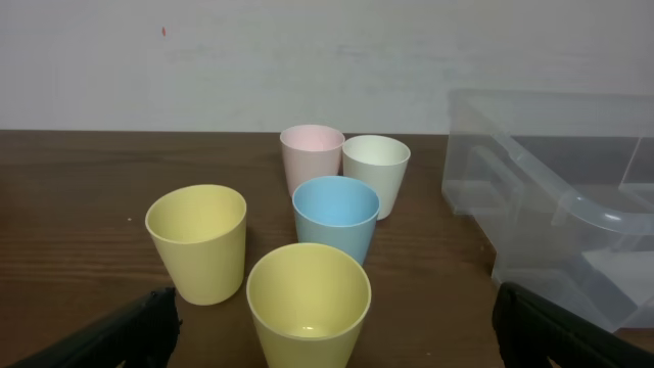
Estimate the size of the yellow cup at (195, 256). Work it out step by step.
Real size ≈ 10.1 cm
Endpoints: (195, 185), (195, 304)
Size in the image = 304 - 185 = 119 px
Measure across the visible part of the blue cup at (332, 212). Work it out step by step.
Real size ≈ 7.3 cm
Endpoints: (293, 198), (374, 227)
Size in the image = √((374 - 293)² + (227 - 198)²) = 86 px
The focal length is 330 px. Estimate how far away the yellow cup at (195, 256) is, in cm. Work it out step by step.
Depth = focal length × real size / size in the image = 330 × 10.1 / 119 = 28.0 cm
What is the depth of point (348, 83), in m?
0.558
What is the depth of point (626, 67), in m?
0.569
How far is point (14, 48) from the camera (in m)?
0.502
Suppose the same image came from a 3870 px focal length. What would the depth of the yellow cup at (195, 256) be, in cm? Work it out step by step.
Depth = focal length × real size / size in the image = 3870 × 10.1 / 119 = 328.5 cm
